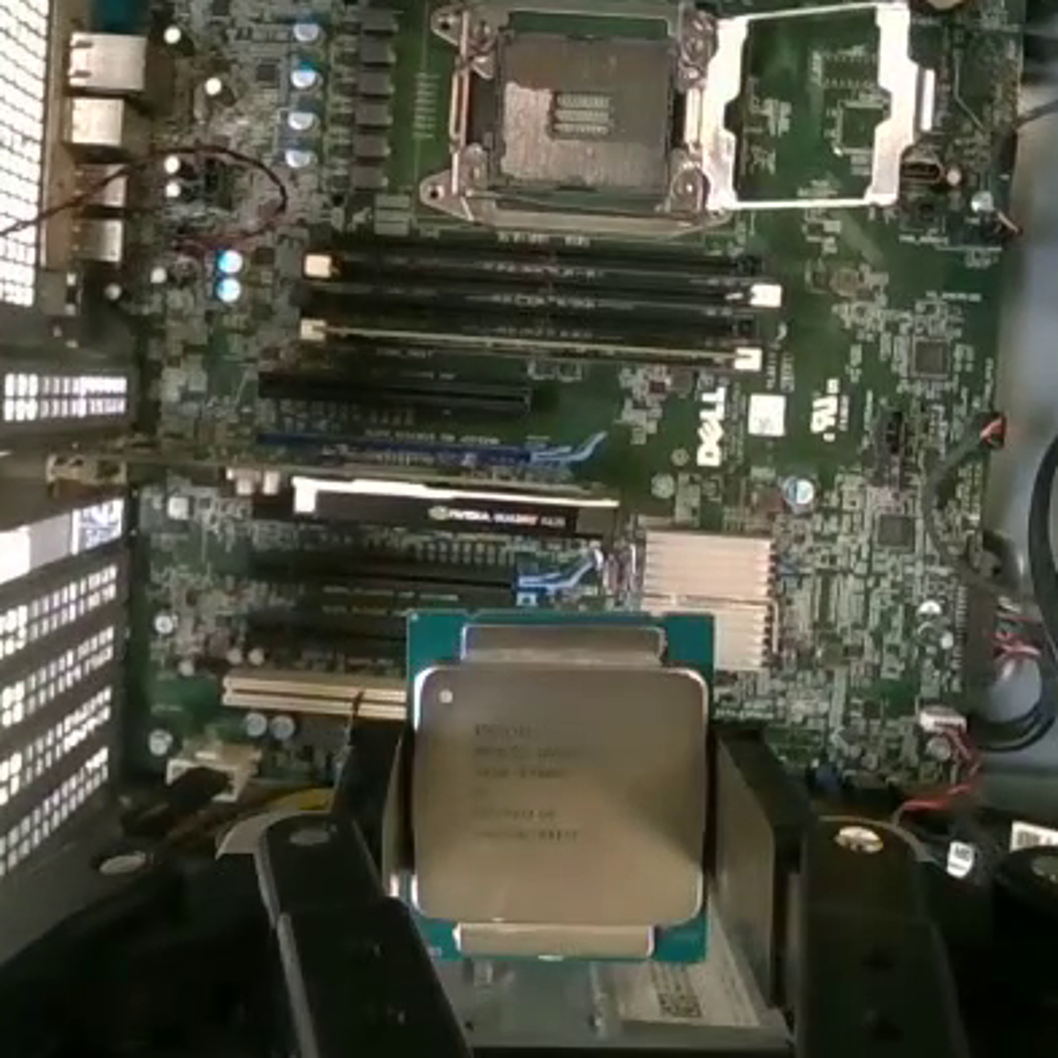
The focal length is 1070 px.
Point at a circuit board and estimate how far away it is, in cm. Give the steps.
Location: (644, 394)
Edge pixels: (128, 299), (997, 318)
Span in pixels = sqrt((997 - 128)^2 + (318 - 299)^2) = 869 px
Physical span ≈ 29.1 cm
Depth = focal length * physical span / span in pixels = 1070 * 29.1 / 869 = 35.8 cm
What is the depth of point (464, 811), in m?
0.157
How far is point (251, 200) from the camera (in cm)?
35.5
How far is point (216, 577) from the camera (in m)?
0.363
